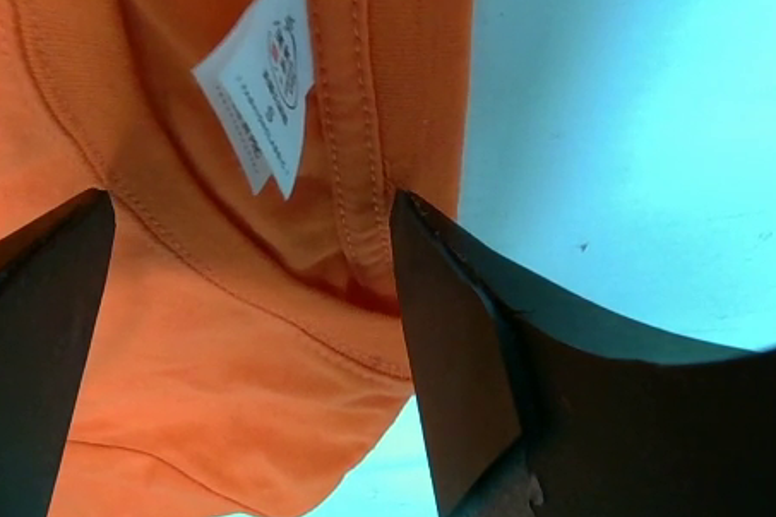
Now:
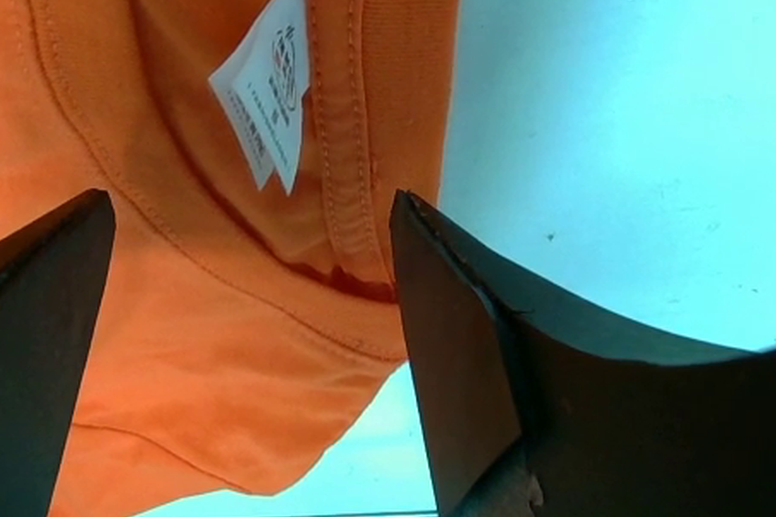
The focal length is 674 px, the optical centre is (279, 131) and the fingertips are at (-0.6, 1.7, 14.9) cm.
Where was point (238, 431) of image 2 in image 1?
[253, 452]
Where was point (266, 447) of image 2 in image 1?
[283, 470]
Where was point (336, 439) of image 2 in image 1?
[357, 462]
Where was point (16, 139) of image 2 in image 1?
[6, 144]
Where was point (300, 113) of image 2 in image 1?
[303, 113]
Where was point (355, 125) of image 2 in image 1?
[365, 126]
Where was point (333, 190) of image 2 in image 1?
[343, 197]
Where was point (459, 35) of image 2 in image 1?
[476, 26]
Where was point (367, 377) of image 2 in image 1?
[386, 397]
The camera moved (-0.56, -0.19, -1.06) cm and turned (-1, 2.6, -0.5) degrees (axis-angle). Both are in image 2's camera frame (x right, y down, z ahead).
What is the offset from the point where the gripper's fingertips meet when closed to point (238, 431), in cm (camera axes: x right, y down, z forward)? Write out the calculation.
Match in image 1: (253, 452)
Lens distortion: small
Without the rotation = (253, 452) rotated by (1, -2.6, 0.5) degrees = (220, 438)
Parallax in x = 220 − 238 = -18 px
Pixels from centre = 220 − 279 = -59 px
Depth = (focal length × move right − pixels from centre × move ahead) ÷ parallax = (674 × (-0.56) − (-59) × (-1.06)) ÷ (-18) = (-377.44 − 62.54) ÷ (-18) = -439.98 ÷ (-18) = 24.4 cm
Right of the camera = (x − centre x) × depth ÷ focal length = (238 − 279) × 24.4 ÷ 674 = -1.5 cm
Down from the camera = (y − centre y) × depth ÷ focal length = (431 − 131) × 24.4 ÷ 674 = 10.9 cm
From the fingertips = (right, down, depth) − fingertips = (-1.5, 10.9, 24.4) − (-0.6, 1.7, 14.9) = (-0.9, 9.2, 9.5) cm
Between the fingers? no
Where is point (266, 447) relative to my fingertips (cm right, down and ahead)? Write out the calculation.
Match in image 1: (283, 470)
Lens distortion: small
Without the rotation = (283, 470) rotated by (1, -2.6, 0.5) degrees = (250, 456)
Parallax in x = 250 − 266 = -16 px
Pixels from centre = 250 − 279 = -29 px
Depth = (focal length × move right − pixels from centre × move ahead) ÷ parallax = (674 × (-0.56) − (-29) × (-1.06)) ÷ (-16) = (-377.44 − 30.74) ÷ (-16) = -408.18 ÷ (-16) = 25.5 cm
Right of the camera = (x − centre x) × depth ÷ focal length = (266 − 279) × 25.5 ÷ 674 = -0.5 cm
Down from the camera = (y − centre y) × depth ÷ focal length = (447 − 131) × 25.5 ÷ 674 = 12.0 cm
From the fingertips = (right, down, depth) − fingertips = (-0.5, 12.0, 25.5) − (-0.6, 1.7, 14.9) = (0.1, 10.3, 10.6) cm
Between the fingers? no
